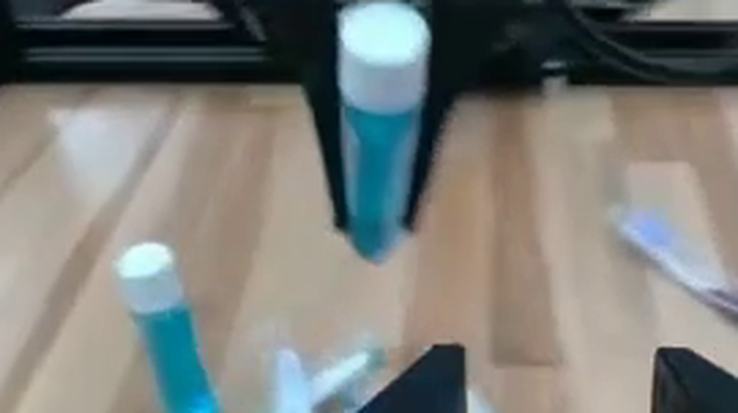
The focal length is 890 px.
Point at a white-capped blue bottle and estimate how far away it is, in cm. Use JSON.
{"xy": [381, 25], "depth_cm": 23.1}
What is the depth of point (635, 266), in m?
0.499
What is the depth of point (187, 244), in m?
0.512
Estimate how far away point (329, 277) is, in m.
0.488
